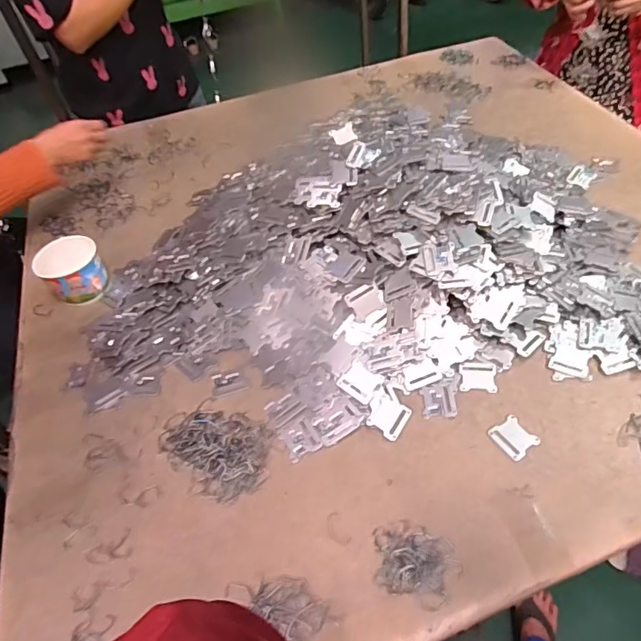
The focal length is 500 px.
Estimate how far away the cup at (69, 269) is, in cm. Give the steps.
Edges: (31, 269), (107, 269)
Physical size ≈ 12.0 cm
Apparent size = 107 − 31 = 76 px
Distance from the camera = focal length × physical size / apparent size = 500 × 12.0 / 76 = 78.9 cm
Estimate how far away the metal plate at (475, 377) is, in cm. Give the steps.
Edges: (458, 372), (497, 372)
Physical size ≈ 5.2 cm
Apparent size = 497 − 458 = 39 px
Distance from the camera = focal length × physical size / apparent size = 500 × 5.2 / 39 = 66.7 cm
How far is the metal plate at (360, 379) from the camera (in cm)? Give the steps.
Edges: (344, 372), (378, 394)
Physical size ≈ 5.2 cm
Apparent size = √((378 − 344)² + (394 − 372)²) = 40 px
Distance from the camera = focal length × physical size / apparent size = 500 × 5.2 / 40 = 65.0 cm
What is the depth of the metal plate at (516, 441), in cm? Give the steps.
Edges: (492, 426), (524, 457)
Physical size ≈ 5.4 cm
Apparent size = √((524 − 492)² + (457 − 426)²) = 45 px
Distance from the camera = focal length × physical size / apparent size = 500 × 5.4 / 45 = 60.0 cm
